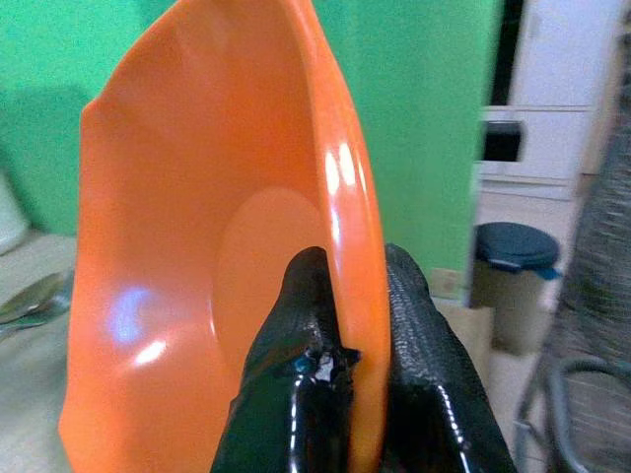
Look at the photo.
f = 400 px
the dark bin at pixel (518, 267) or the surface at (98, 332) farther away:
dark bin at pixel (518, 267)
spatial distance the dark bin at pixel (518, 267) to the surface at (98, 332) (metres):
0.956
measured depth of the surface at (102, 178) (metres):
0.199
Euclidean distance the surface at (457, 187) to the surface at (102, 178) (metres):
0.214
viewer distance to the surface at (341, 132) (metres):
0.061
